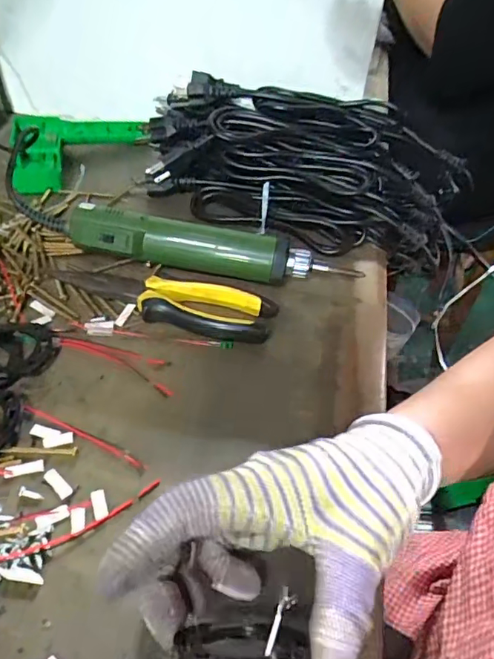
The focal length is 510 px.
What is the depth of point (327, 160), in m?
0.458
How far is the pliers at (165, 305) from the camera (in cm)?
41.5
